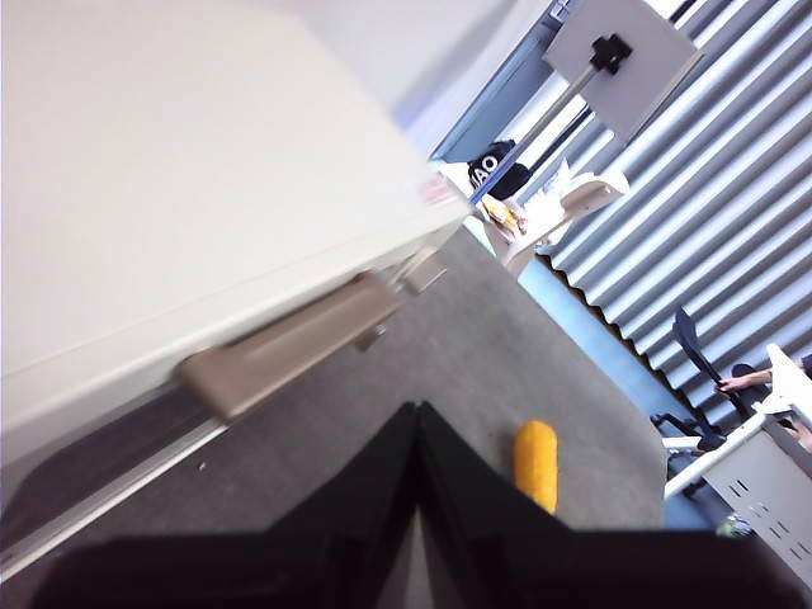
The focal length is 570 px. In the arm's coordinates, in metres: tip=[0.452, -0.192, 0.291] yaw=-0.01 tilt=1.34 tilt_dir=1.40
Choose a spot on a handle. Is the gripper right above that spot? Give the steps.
Handle: pixel (292, 349)
Where the gripper would land: (281, 579)
Offset right in the image: about -0.012 m
Offset up in the image: about 0.095 m
Image right, in the arm's axes = (cos(yaw), sin(yaw)) = (cos(-0.01), sin(-0.01)) = (1.000, -0.010)
Image up, in the arm's axes = (-sin(yaw), cos(yaw)) = (0.010, 1.000)
Move = offset right * image right + offset up * image up = -0.012 * (1.000, -0.010) + 0.095 * (0.010, 1.000) = (-0.011, 0.095) m
Target = tip + move = (0.452, -0.192) + (-0.011, 0.095) = (0.441, -0.097) m
Distance to move = sqrt((-0.011)^2 + 0.095^2) = 0.096 m
Lined up (within 0.02 m)? 0.096 >= 0.02, so no
